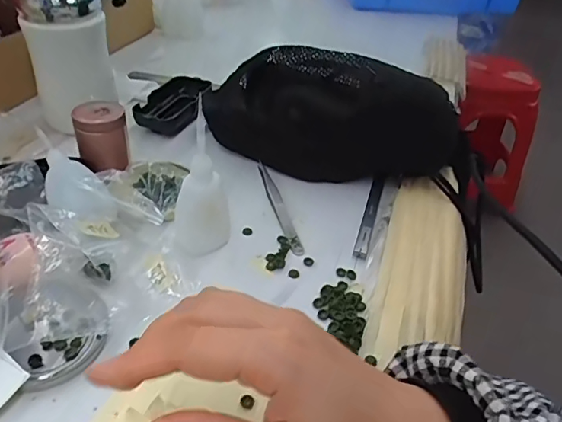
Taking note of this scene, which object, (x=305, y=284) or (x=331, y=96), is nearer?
(x=305, y=284)

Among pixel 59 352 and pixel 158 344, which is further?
pixel 59 352

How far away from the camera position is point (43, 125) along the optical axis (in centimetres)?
50.2

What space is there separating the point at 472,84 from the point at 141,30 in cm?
135.9

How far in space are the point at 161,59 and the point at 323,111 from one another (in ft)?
1.37

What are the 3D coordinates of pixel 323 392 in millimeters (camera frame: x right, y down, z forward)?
(16, 70, 184)

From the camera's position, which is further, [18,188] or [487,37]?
[487,37]

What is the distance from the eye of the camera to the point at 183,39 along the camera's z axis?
0.78m

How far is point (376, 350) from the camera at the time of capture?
0.32 meters

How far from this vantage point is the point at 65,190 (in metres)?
0.37

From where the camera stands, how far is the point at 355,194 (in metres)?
0.45

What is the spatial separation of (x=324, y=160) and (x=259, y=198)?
74 millimetres

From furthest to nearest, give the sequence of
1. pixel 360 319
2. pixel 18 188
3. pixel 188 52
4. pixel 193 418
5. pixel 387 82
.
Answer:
pixel 188 52 > pixel 387 82 > pixel 18 188 > pixel 360 319 > pixel 193 418

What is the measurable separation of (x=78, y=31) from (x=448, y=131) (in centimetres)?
36.9

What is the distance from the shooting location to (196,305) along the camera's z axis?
0.695ft

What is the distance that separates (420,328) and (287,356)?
180 millimetres

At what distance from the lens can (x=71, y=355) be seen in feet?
0.99

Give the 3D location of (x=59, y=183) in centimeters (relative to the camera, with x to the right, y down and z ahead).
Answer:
(-17.5, -2.1, 37.8)

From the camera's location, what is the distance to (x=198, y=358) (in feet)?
0.62

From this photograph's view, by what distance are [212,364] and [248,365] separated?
0.01 metres

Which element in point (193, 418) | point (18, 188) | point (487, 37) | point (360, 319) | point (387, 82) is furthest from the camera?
point (487, 37)

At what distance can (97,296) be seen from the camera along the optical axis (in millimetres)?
332

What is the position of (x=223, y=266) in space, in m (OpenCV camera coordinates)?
(-0.045, 0.044, 0.374)
